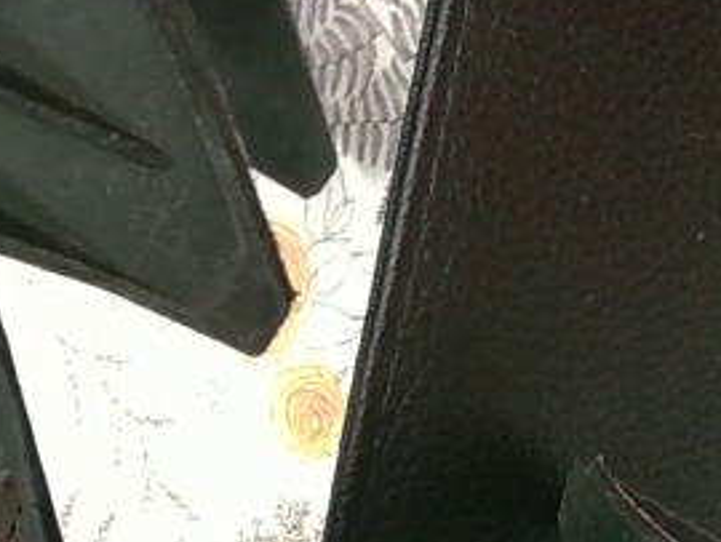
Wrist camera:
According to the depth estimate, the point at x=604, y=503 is thirteen centimetres from the camera.
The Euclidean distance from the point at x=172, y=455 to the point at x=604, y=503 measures twenty-one centimetres.
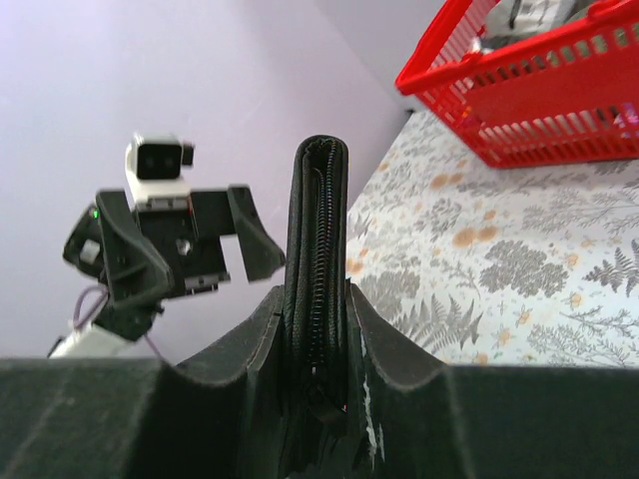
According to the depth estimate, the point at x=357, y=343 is ten centimetres from the camera.
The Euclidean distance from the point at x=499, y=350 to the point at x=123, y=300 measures forty-four centimetres.
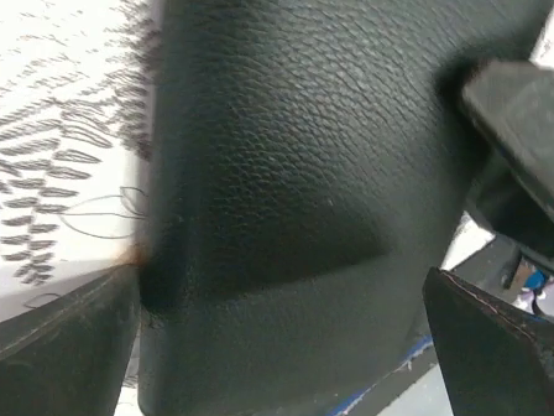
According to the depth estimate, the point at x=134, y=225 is fourteen centimetres from the camera.
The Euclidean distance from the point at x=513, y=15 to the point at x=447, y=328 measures nine centimetres.
